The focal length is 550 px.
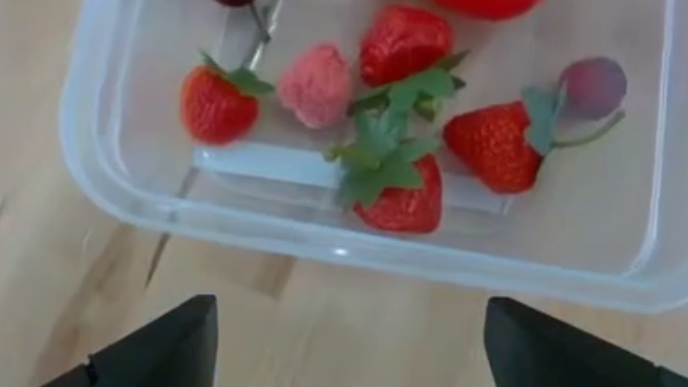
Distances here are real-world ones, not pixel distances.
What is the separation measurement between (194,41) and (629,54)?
6.89 inches

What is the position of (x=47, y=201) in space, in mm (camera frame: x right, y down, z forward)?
(-102, 2, 179)

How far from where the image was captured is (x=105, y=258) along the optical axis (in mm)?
180

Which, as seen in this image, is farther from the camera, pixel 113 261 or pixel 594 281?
pixel 113 261

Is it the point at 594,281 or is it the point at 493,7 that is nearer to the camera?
the point at 594,281

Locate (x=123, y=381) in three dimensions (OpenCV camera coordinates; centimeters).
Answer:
(-2.8, 2.4, 6.6)

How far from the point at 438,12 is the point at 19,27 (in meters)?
0.154

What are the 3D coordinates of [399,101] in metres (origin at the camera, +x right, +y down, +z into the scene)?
(0.018, -0.030, 0.182)

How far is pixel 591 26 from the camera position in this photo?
23.2cm

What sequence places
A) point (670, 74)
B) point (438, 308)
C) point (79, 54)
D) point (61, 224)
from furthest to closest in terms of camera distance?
point (670, 74)
point (438, 308)
point (61, 224)
point (79, 54)

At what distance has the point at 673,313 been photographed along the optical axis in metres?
0.217

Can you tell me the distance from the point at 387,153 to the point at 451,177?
0.131 ft

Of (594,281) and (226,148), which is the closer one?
(594,281)

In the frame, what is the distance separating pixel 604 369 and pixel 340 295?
124 millimetres

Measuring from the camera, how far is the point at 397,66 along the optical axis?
18.8 centimetres

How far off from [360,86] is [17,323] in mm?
144

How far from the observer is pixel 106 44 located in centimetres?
12.6

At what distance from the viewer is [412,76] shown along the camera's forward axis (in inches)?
7.32

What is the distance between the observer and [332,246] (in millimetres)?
128

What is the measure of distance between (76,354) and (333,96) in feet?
0.398

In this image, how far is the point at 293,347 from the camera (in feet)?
0.612

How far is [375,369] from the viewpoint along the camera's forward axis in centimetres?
19.1

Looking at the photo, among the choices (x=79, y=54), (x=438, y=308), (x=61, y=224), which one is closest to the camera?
(x=79, y=54)
